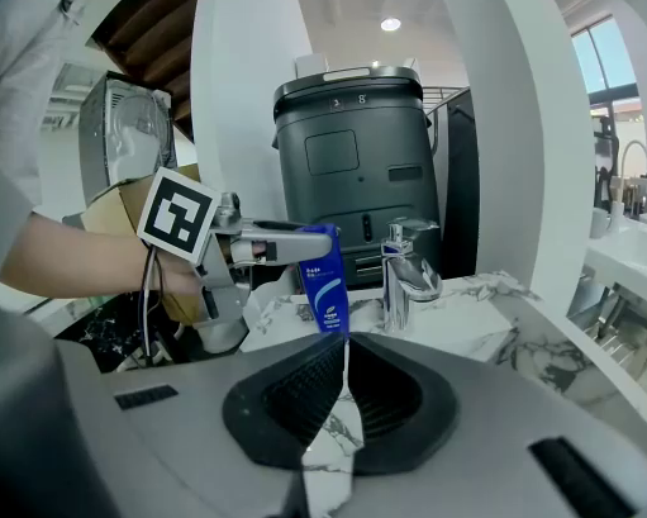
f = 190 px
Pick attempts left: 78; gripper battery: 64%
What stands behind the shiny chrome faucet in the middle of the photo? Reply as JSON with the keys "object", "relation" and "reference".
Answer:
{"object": "large dark grey container", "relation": "behind", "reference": "chrome faucet"}
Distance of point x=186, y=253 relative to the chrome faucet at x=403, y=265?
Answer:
214 millimeters
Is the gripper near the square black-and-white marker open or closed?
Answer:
Closed on an object
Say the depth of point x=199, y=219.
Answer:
144 millimeters
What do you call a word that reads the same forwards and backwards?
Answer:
A word that reads the same both ways is called a palindrome.
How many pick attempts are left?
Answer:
There are 78 pick attempts left.
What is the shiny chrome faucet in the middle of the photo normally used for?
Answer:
It is normally used to turn a flow of water on and off.
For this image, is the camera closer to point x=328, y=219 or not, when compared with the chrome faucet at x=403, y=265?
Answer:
No
